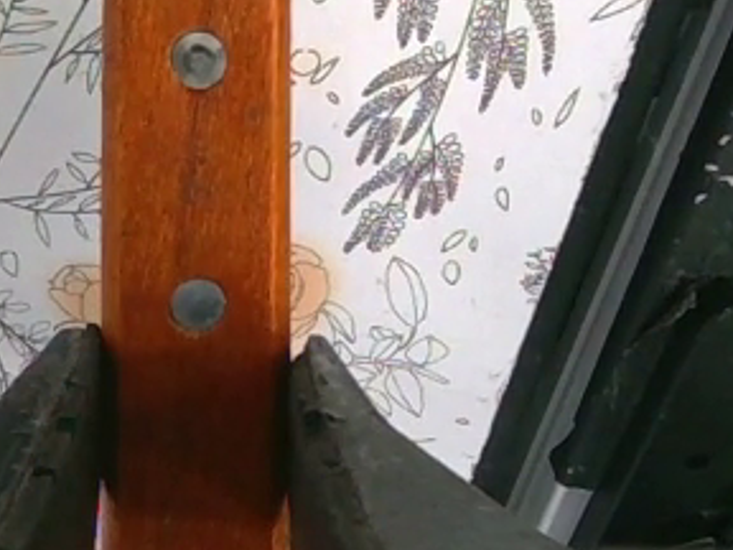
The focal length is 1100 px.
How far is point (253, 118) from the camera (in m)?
0.126
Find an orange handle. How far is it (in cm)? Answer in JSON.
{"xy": [192, 164], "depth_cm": 12.6}
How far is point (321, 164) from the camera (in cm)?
22.6
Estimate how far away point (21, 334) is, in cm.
25.3
